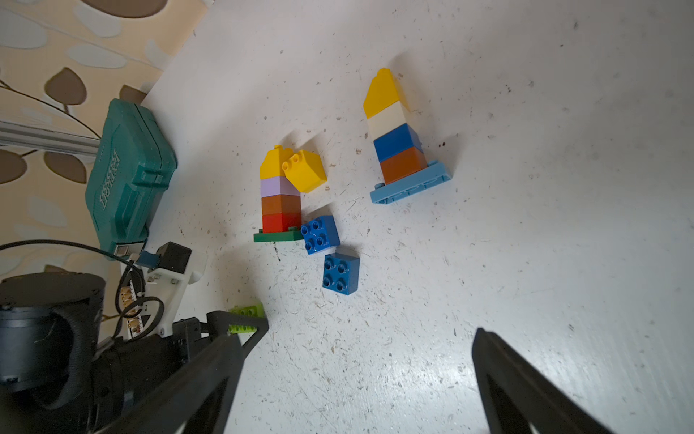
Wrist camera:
the yellow brick at pixel [304, 172] lateral side relative to the gripper:
left
the yellow brick at pixel [304, 172] depth along approach from the gripper tips:
19 centimeters
